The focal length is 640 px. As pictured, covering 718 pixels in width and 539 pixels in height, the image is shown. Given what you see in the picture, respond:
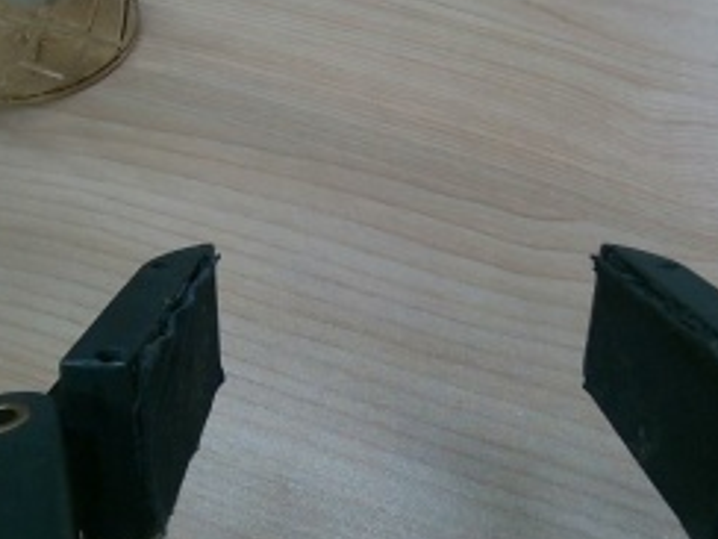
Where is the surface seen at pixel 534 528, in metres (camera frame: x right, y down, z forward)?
(0.035, 0.051, 0.129)

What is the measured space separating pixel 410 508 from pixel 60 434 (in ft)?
0.277

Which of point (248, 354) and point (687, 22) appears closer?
point (248, 354)

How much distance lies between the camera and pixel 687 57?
21.0cm

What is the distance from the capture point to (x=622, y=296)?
0.093 metres

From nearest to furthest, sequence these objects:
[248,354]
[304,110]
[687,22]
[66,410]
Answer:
1. [66,410]
2. [248,354]
3. [304,110]
4. [687,22]

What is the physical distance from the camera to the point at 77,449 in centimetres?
6.8

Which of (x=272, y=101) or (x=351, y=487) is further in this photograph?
(x=272, y=101)

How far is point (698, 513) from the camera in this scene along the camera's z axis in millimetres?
76

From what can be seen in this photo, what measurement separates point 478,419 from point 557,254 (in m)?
0.051

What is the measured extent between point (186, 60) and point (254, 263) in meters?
0.088

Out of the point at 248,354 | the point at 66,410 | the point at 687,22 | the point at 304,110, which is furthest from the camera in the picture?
the point at 687,22

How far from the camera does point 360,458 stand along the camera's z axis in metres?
0.137

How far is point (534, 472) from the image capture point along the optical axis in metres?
0.135

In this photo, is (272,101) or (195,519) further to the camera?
(272,101)

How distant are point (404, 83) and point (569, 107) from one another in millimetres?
52

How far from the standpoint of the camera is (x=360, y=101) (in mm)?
198

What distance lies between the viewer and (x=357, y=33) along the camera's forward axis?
21.8 centimetres

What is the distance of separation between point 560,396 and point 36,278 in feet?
0.429

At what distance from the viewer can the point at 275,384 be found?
0.146m

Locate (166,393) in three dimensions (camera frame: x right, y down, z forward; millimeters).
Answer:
(-23, 15, 76)

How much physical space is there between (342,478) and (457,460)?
24 mm

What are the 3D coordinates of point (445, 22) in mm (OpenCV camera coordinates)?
(30, -87, 221)
